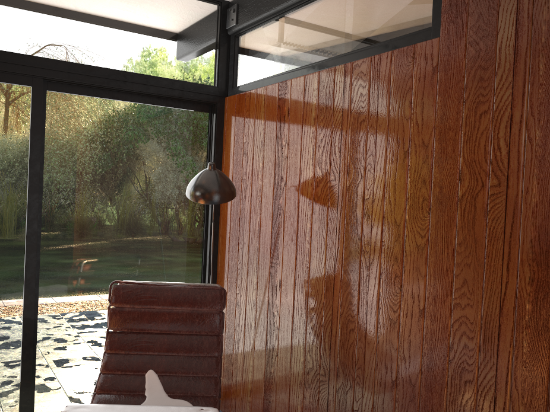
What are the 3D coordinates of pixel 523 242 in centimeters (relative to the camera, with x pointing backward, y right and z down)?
(-164, 77, 11)

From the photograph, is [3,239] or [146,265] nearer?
[3,239]

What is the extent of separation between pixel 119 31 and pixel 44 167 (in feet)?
2.88

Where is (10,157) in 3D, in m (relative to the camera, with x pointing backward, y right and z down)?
(-2.72, -1.37, -0.25)

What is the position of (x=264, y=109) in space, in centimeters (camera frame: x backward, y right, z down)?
(-295, -6, -54)

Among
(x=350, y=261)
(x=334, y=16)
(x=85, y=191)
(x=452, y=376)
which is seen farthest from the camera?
(x=85, y=191)

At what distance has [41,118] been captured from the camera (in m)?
2.83

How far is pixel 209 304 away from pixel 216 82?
4.76ft

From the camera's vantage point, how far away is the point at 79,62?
2.88 m

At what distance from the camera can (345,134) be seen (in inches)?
92.9

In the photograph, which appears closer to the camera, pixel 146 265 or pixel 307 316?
pixel 307 316

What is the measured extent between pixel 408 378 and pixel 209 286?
1.13 metres

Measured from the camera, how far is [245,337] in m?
3.06

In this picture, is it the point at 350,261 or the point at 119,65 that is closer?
the point at 350,261

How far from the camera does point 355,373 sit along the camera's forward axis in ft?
7.42

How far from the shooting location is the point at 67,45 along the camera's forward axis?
9.32ft

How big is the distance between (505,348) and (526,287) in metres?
0.21

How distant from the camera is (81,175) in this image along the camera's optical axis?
295 centimetres

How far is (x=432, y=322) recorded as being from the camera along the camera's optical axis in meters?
1.93

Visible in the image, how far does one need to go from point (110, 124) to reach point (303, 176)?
3.98 feet

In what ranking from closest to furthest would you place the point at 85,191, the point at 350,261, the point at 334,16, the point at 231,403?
the point at 350,261 → the point at 334,16 → the point at 85,191 → the point at 231,403

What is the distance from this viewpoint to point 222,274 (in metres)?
3.31

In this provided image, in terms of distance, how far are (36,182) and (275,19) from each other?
1581 millimetres
